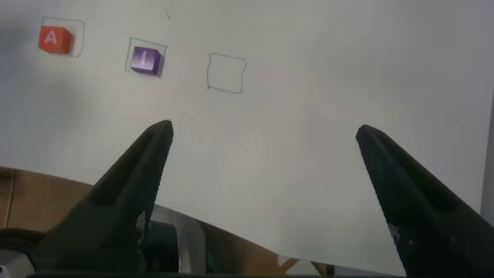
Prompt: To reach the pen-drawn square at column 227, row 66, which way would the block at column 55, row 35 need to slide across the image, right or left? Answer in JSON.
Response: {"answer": "right"}

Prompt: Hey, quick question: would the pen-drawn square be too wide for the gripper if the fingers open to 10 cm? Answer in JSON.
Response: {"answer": false}

